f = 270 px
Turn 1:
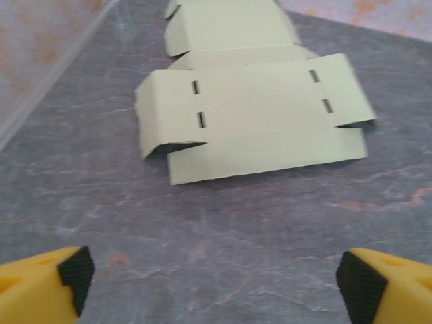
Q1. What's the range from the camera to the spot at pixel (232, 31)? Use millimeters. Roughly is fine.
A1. 359 millimeters

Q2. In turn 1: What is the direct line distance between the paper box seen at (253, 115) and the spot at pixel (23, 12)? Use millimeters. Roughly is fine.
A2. 337 millimeters

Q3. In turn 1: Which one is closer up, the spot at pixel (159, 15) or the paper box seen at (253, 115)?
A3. The paper box seen at (253, 115)

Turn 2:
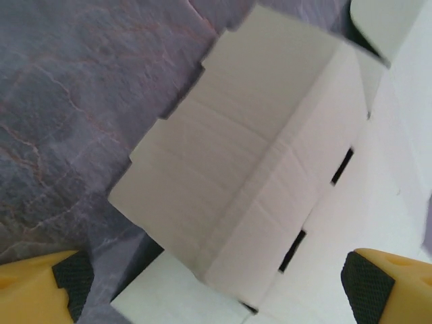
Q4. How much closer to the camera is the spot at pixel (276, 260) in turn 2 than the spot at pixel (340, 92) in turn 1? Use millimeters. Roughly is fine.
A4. 201 millimeters

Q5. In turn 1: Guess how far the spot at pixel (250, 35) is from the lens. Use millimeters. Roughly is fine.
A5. 357 millimeters

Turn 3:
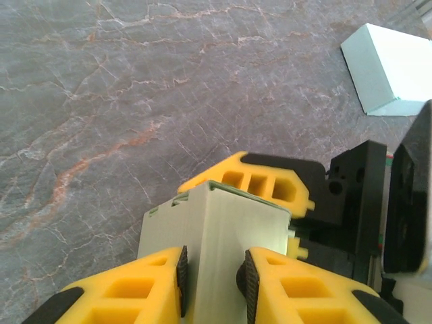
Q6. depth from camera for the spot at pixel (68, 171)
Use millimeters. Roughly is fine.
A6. 169 millimeters

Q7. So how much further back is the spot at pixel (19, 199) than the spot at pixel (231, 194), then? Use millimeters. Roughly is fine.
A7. 57 millimeters

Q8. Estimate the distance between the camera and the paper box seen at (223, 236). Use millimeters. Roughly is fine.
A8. 93 millimeters

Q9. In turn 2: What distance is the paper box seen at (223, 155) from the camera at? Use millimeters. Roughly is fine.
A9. 88 millimeters

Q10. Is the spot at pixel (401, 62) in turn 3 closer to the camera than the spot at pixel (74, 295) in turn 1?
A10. No

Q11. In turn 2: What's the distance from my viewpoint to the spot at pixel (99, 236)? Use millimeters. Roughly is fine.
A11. 94 millimeters

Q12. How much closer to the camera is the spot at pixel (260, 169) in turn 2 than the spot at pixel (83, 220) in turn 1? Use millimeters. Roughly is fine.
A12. 173 millimeters

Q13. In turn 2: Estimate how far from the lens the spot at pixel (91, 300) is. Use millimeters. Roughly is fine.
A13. 96 millimeters

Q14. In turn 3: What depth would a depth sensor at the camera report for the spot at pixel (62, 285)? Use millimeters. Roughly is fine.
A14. 150 millimeters

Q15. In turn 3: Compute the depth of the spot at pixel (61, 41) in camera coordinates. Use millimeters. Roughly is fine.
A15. 193 millimeters

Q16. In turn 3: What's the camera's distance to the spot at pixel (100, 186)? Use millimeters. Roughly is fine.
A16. 175 millimeters

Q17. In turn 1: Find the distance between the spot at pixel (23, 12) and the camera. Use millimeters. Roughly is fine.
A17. 351 millimeters

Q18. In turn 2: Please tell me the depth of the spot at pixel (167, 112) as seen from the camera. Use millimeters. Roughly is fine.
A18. 102 millimeters

